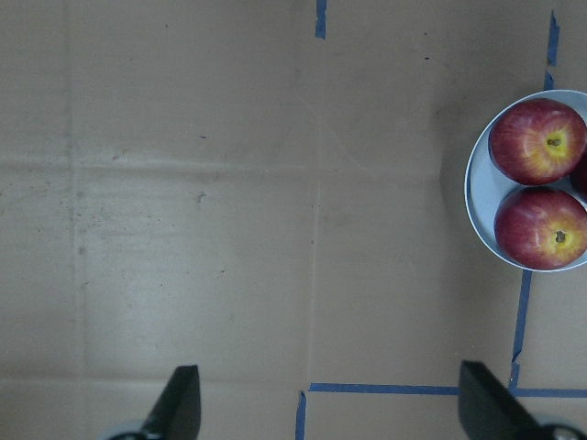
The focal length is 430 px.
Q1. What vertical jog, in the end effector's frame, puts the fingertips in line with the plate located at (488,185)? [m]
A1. It's 0.065 meters up in the gripper's frame.

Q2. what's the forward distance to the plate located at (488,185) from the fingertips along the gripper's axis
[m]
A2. Looks like 0.284 meters.

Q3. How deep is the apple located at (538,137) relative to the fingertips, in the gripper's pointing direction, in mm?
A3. 221 millimeters.

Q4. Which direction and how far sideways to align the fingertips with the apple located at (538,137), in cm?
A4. About 19.6 centimeters right.

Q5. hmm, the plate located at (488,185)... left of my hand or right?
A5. Right, I think.

